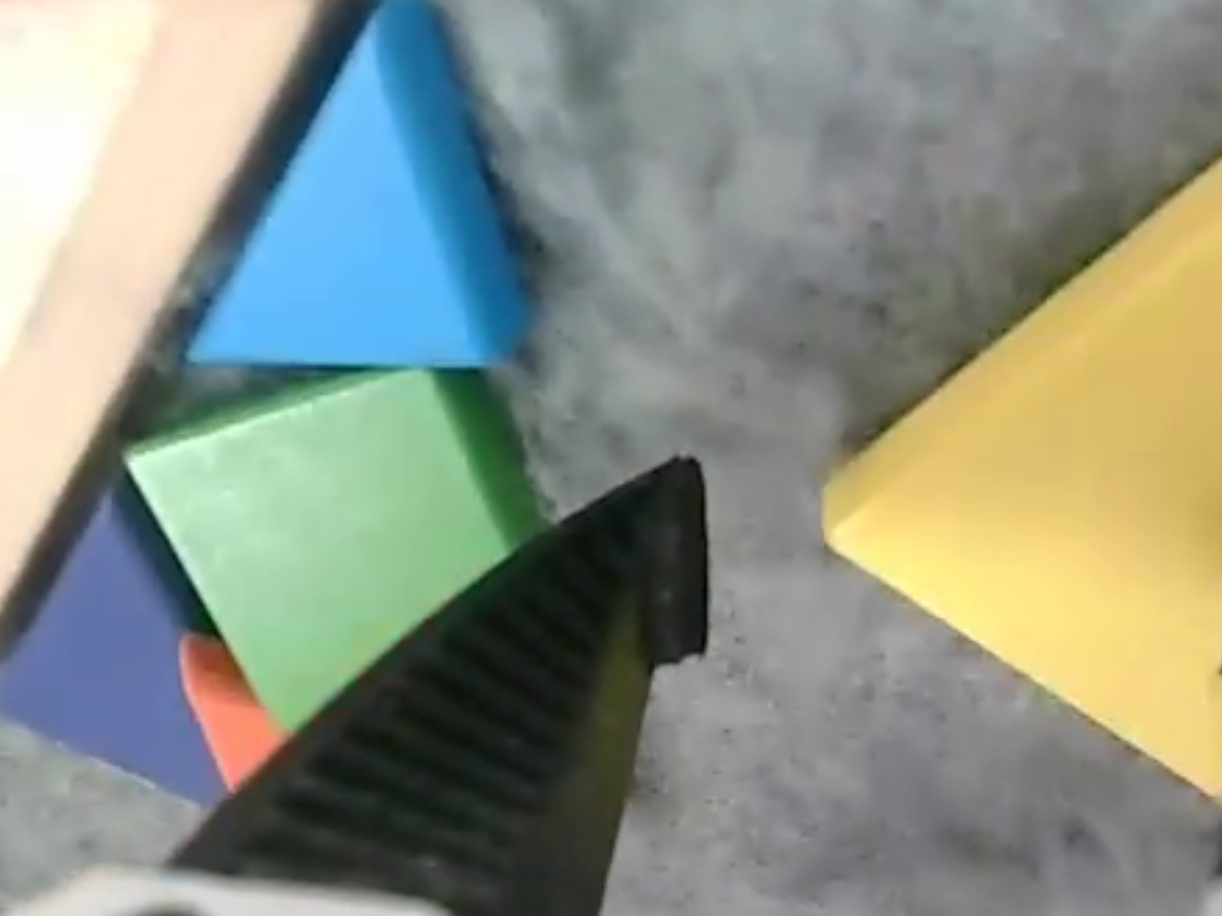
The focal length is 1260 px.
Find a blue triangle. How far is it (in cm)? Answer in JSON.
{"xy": [363, 224], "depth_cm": 10.9}
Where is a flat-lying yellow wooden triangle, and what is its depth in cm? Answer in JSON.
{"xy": [1173, 449], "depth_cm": 11.3}
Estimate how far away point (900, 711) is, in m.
0.150
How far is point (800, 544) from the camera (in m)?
0.136
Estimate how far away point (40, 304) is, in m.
0.117
